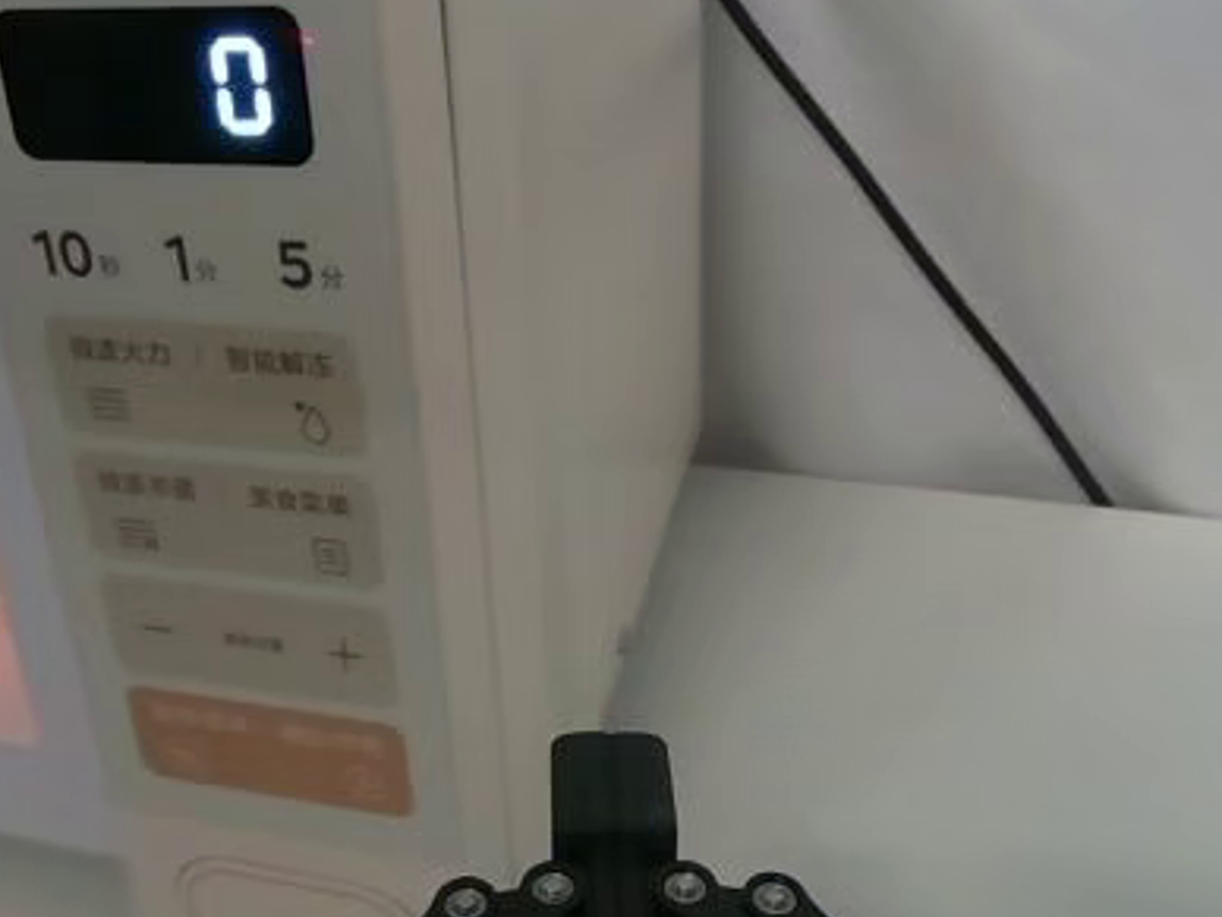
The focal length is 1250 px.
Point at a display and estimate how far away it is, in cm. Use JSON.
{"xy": [152, 86], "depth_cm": 19.0}
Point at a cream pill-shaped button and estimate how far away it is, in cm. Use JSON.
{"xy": [300, 915], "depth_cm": 26.1}
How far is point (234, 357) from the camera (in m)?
0.207
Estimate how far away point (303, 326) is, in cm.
20.1
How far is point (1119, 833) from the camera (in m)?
0.329
